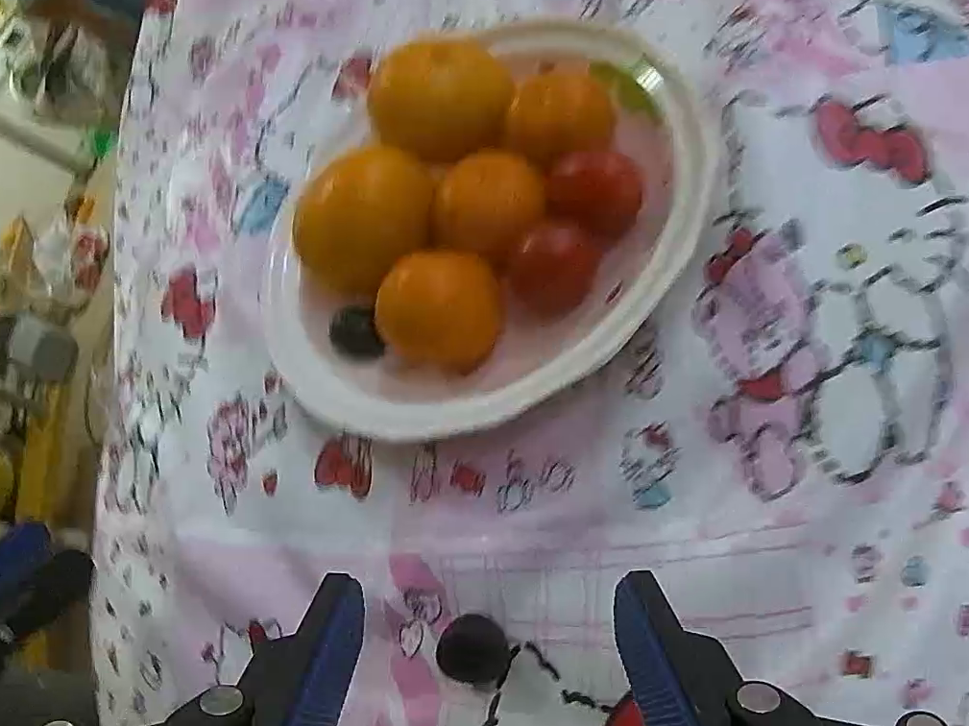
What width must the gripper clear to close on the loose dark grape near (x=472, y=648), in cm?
2.4 cm

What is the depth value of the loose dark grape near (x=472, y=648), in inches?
7.0 in

